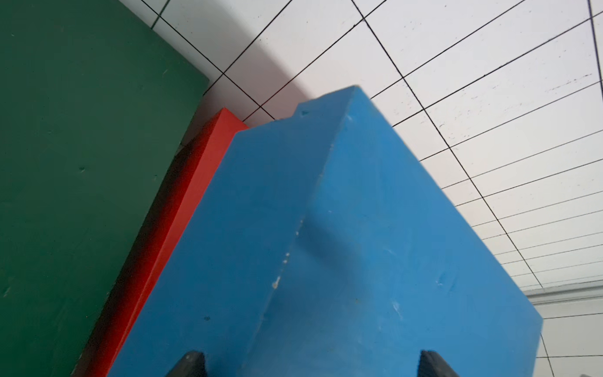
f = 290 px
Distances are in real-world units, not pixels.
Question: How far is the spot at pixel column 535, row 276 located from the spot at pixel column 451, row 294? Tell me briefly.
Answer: Approximately 68.8cm.

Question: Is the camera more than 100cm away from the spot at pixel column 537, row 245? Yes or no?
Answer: No

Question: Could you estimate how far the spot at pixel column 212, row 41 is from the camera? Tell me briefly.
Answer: The depth is 32.7cm.

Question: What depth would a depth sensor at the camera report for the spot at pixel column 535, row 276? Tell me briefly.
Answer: 67.5cm or so.

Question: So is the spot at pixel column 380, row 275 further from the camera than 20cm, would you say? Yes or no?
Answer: No

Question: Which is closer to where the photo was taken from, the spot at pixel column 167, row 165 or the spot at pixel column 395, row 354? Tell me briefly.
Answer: The spot at pixel column 395, row 354 is in front.

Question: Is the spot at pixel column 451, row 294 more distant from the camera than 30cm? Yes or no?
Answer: No

